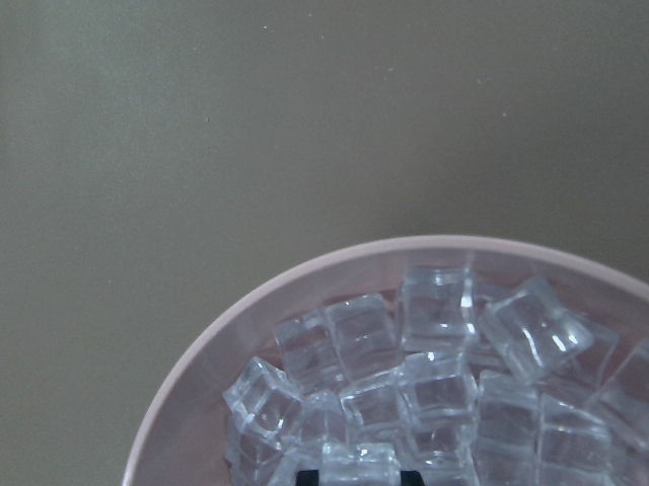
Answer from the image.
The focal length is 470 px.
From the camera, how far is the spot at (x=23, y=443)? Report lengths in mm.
That's 282 mm.

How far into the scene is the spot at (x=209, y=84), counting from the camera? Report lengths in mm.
Looks like 262 mm.

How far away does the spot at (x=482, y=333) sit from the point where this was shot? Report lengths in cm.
Somewhere near 14.7 cm.

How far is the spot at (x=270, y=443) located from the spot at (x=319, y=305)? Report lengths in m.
About 0.054 m apart.

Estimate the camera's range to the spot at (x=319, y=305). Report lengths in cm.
16.8 cm.

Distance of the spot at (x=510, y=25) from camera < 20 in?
Yep.

